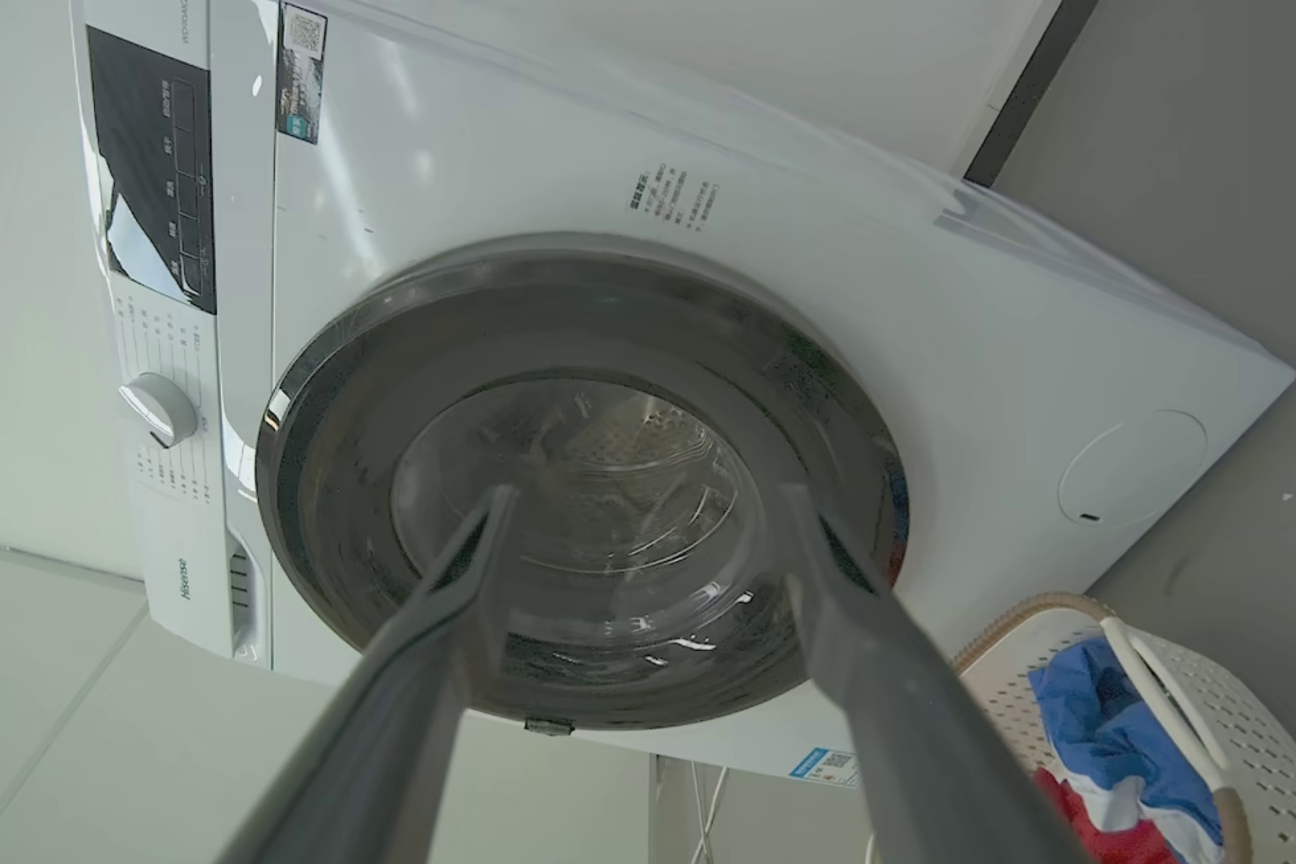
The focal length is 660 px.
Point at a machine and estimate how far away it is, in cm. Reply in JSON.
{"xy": [495, 262], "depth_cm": 35.9}
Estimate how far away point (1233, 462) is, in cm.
50.7
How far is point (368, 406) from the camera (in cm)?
43.3
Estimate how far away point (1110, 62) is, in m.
0.749
